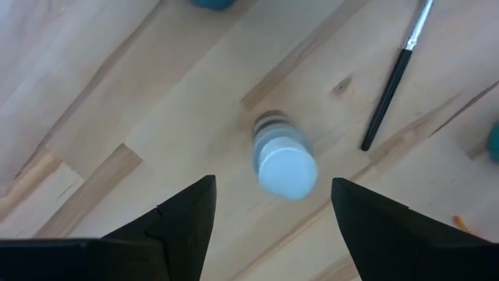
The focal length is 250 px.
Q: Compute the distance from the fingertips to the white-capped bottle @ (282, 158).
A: around 1.3 centimetres
